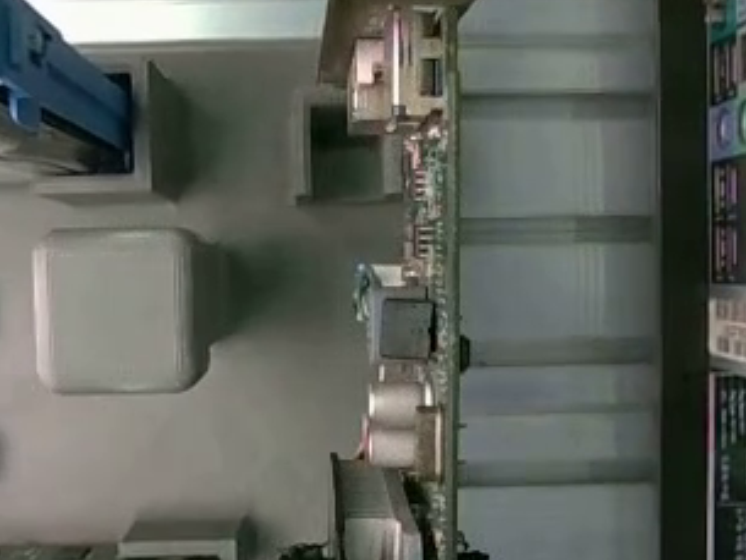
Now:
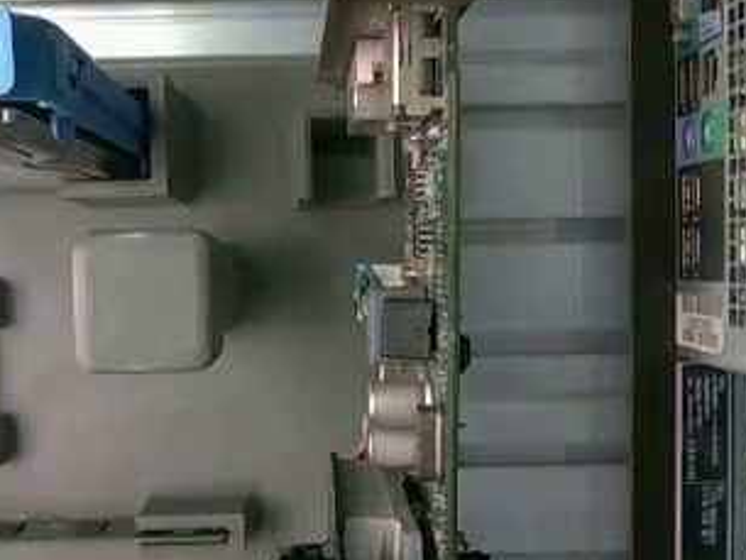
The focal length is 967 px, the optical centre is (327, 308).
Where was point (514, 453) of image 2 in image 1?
[531, 472]
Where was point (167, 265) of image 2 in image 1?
[150, 267]
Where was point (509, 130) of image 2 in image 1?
[526, 121]
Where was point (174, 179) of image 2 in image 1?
[159, 174]
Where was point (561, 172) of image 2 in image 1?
[578, 166]
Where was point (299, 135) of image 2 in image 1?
[297, 125]
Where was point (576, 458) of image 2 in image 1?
[594, 476]
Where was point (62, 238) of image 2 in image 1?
[39, 238]
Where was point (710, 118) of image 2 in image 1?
out of view
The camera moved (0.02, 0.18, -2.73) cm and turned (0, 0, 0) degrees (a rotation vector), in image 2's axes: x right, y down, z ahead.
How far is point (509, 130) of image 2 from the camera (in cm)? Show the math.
Match in image 1: (526, 121)
Lens distortion: small
Without the rotation = (526, 121) rotated by (0, 0, 0) degrees = (526, 121)
Parallax in x = 526 - 509 = 17 px
Pixels from centre = 526 - 327 = 199 px
Depth = (focal length · move right - pixels from centre · move ahead) / parallax = (967 · 0.02 - 199 · (-2.73)) / 17 = (19.34 - (-543.27)) / 17 = 562.61 / 17 = 33.1 cm
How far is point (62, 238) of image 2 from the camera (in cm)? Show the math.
Match in image 1: (39, 238)
Lens distortion: small
Without the rotation = (39, 238) rotated by (0, 0, 0) degrees = (39, 238)
Parallax in x = 39 - 62 = -23 px
Pixels from centre = 39 - 327 = -288 px
Depth = (focal length · move right - pixels from centre · move ahead) / parallax = (967 · 0.02 - (-288) · (-2.73)) / (-23) = (19.34 - 786.24) / (-23) = -766.9 / (-23) = 33.3 cm
